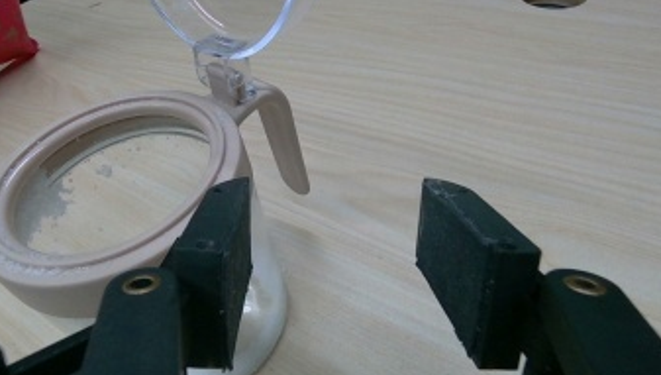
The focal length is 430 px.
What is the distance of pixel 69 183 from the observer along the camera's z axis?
0.446 ft

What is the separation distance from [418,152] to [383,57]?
106mm

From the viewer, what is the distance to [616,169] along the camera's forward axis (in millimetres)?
229

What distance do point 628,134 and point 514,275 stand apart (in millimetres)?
224

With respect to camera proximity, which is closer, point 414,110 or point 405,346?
point 405,346

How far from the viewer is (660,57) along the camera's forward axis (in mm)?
293

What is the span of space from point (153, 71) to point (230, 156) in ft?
0.861

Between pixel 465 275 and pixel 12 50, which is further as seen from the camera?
pixel 12 50

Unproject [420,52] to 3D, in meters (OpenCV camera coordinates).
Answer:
(0.067, -0.101, 0.323)

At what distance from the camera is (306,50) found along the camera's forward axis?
33.9cm

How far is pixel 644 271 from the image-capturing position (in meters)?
0.189

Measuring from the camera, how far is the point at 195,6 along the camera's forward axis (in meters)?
0.138

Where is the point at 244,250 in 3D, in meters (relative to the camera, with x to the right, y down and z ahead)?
(-0.018, 0.013, 0.085)

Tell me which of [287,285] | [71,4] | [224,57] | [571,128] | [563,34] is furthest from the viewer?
[71,4]

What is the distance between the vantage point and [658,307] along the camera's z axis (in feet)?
0.584

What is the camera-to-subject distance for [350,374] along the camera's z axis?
0.167 m

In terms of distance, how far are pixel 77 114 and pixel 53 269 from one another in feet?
0.215
